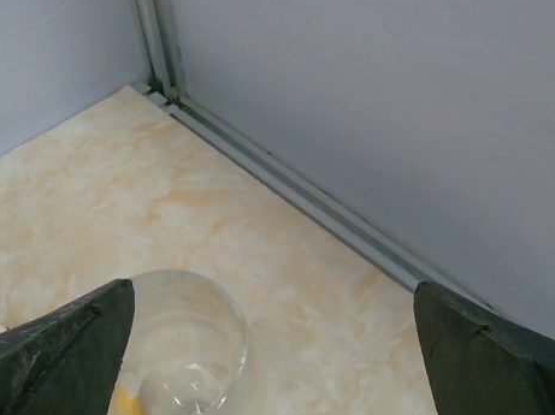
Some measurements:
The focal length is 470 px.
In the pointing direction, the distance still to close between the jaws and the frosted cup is 5.0cm.
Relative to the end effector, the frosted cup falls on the left.
